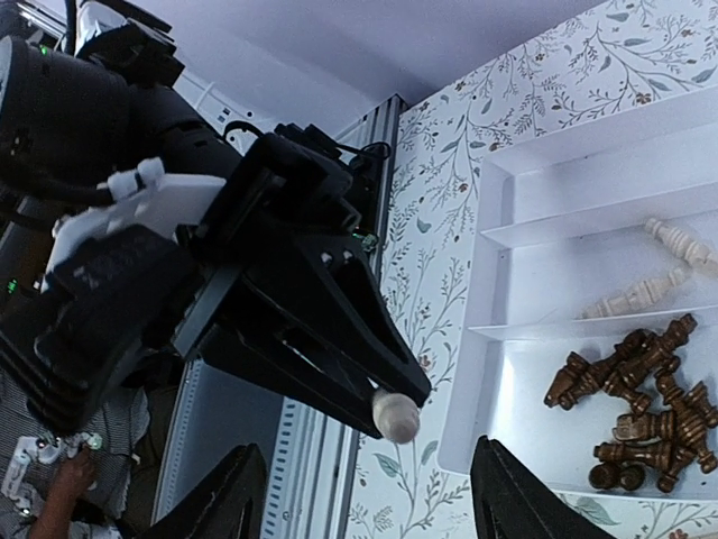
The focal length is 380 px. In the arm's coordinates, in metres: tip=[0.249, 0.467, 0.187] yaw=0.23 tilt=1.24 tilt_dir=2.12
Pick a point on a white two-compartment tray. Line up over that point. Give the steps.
White two-compartment tray: pixel (569, 197)
Spot straight below the gripper: (365, 462)
Error right in the picture ≈ 0.072 m
Error up in the picture ≈ 0.200 m
Picture right, in the arm's axes = (cos(yaw), sin(yaw)) = (cos(0.23), sin(0.23)) = (0.974, 0.228)
Picture up, in the arm's axes = (-sin(yaw), cos(yaw)) = (-0.228, 0.974)
Move = error right · picture right + error up · picture up = 0.072 · (0.974, 0.228) + 0.200 · (-0.228, 0.974) = (0.025, 0.211) m
Target = tip + move = (0.249, 0.467) + (0.025, 0.211) = (0.274, 0.678) m
Length of the move = √(0.025² + 0.211²) = 0.212 m
Lined up before the move (within 0.02 m)? 0.212 ≥ 0.02, so no
